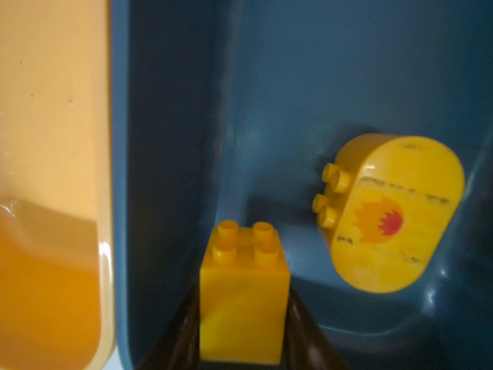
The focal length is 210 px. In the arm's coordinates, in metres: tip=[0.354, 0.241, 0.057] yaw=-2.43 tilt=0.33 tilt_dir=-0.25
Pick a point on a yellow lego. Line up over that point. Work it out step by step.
Yellow lego: at (244, 270)
Where the gripper would land: (238, 295)
Gap right in the picture ≈ 0.005 m
Gap up in the picture ≈ 0.023 m
Picture right, in the arm's axes = (cos(yaw), sin(yaw)) = (cos(-2.43), sin(-2.43)) = (-0.757, -0.653)
Picture up, in the arm's axes = (-sin(yaw), cos(yaw)) = (0.653, -0.757)
Move = gap right × picture right + gap up × picture up = 0.005 × (-0.757, -0.653) + 0.023 × (0.653, -0.757) = (0.011, -0.021) m
Goal = tip + move = (0.354, 0.241) + (0.011, -0.021) = (0.365, 0.220) m
Distance to move = √(0.011² + (-0.021)²) = 0.024 m
Lined up already (within 0.02 m)? 0.024 ≥ 0.02, so no
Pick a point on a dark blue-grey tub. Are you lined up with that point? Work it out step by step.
Dark blue-grey tub: at (248, 85)
Where the gripper would land: (238, 295)
Gap right in the picture ≈ -0.001 m
Gap up in the picture ≈ 0.092 m
Picture right, in the arm's axes = (cos(yaw), sin(yaw)) = (cos(-2.43), sin(-2.43)) = (-0.757, -0.653)
Picture up, in the arm's axes = (-sin(yaw), cos(yaw)) = (0.653, -0.757)
Move = gap right × picture right + gap up × picture up = -0.001 × (-0.757, -0.653) + 0.092 × (0.653, -0.757) = (0.061, -0.069) m
Goal = tip + move = (0.354, 0.241) + (0.061, -0.069) = (0.415, 0.172) m
Distance to move = √(0.061² + (-0.069)²) = 0.092 m
Lined up (within 0.02 m)? 0.092 ≥ 0.02, so no
